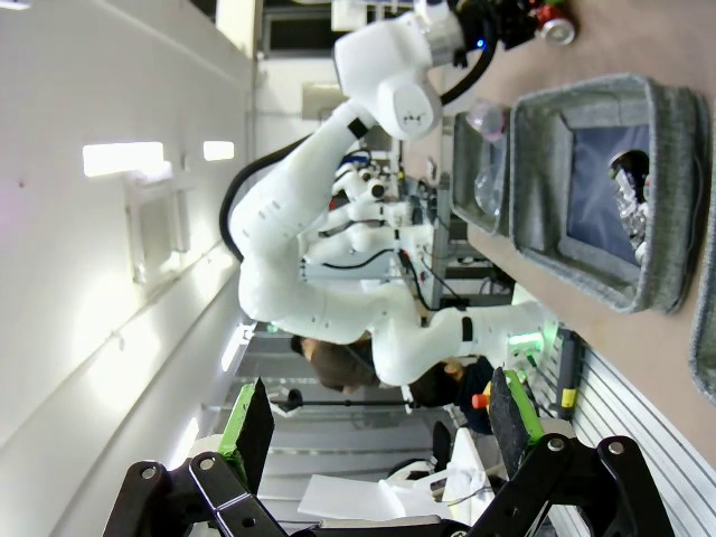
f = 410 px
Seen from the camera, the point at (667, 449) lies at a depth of 44.0 cm.
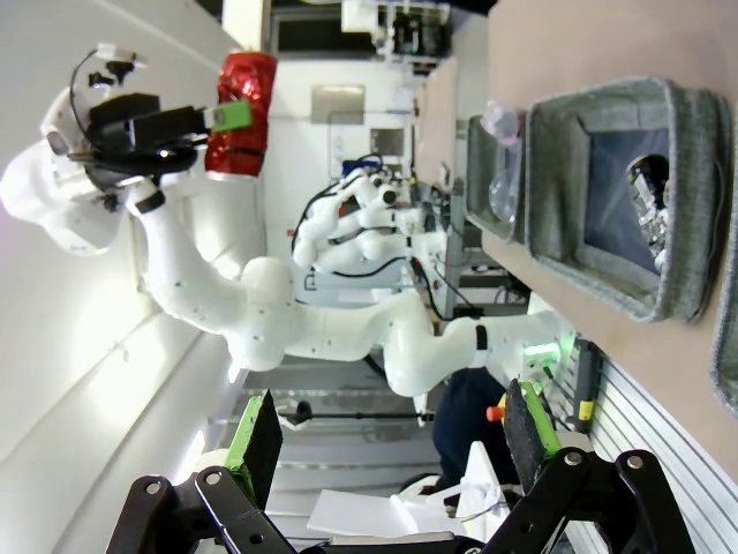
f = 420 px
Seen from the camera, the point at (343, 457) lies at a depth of 362.8 cm.
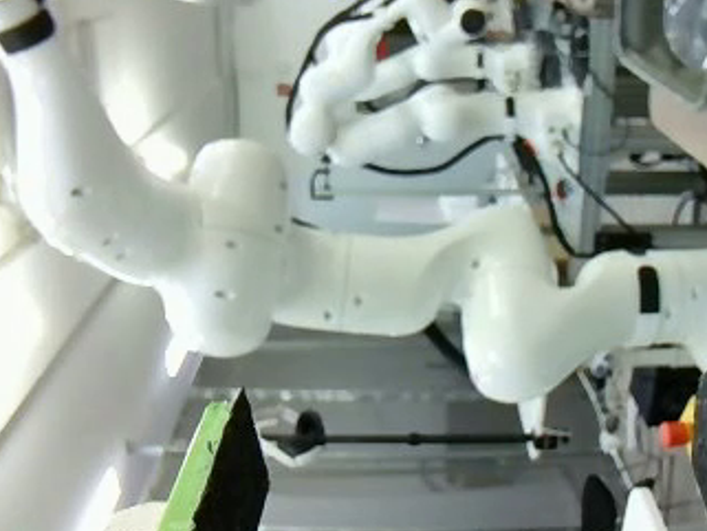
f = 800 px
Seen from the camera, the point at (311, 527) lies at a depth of 371.2 cm.
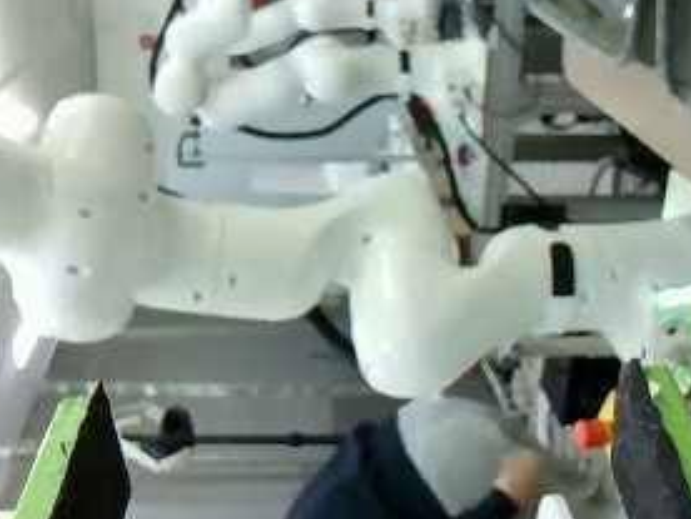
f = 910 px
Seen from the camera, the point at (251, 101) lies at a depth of 190.9 cm.
